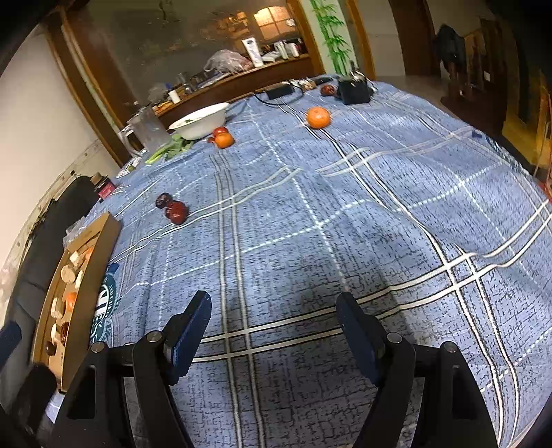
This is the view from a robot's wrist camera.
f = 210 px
- Can you see a lone tangerine?
- yes
- Find a desk. Give the pixel, then the depth in cm.
- 362,214, 14.3 cm
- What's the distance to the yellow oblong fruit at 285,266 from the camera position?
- not in the image
- Please determine how far apart the red fruit at 220,131 and the spot at pixel 235,115 are.
- ~14.1 cm
- Of the spot at pixel 218,353 and the white bowl, which is a longer way from the camera?
- the white bowl
- Would you say the spot at pixel 444,233 is behind the spot at pixel 157,250, depth-wise, from the camera's view?
- no
